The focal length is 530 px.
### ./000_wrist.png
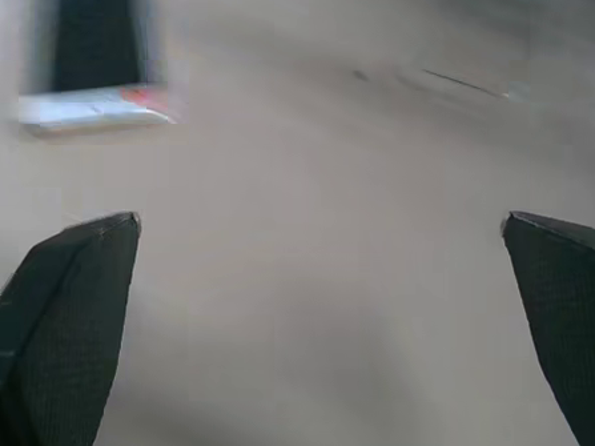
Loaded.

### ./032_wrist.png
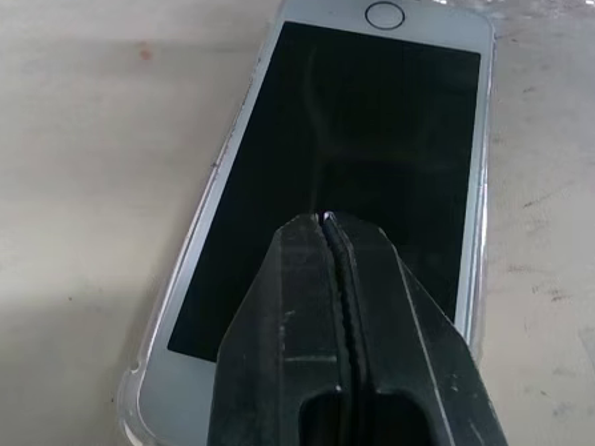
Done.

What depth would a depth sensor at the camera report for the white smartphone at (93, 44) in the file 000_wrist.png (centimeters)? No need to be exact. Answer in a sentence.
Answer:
It's 22cm away.
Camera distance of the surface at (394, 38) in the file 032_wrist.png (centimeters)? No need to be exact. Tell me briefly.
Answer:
14cm.
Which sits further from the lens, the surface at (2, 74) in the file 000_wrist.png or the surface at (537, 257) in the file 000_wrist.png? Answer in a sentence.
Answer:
The surface at (2, 74) in the file 000_wrist.png is deeper.
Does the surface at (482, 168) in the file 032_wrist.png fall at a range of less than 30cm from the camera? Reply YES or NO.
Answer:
YES
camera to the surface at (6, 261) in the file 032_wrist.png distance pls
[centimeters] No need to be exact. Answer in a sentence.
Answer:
I'd estimate 11cm.
